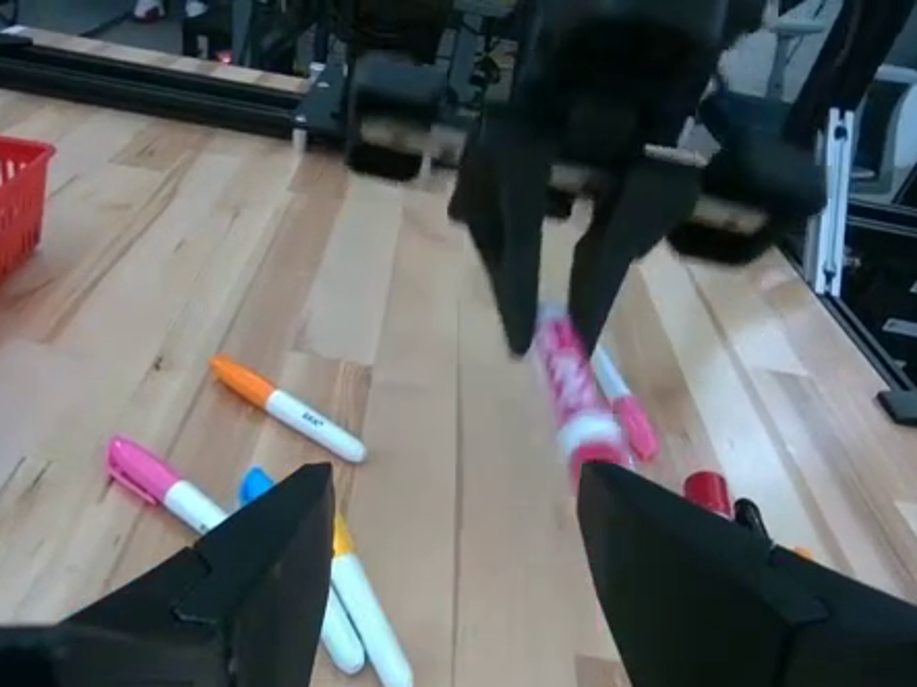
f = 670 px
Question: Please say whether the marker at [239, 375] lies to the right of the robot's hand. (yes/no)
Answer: no

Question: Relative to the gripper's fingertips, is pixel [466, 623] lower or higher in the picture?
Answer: Lower.

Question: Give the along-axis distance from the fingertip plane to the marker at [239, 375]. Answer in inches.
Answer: Approximately 7.6 inches.

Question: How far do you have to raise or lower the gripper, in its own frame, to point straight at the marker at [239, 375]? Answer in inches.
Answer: 1.9 inches down.

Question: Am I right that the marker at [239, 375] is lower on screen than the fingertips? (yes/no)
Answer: No.

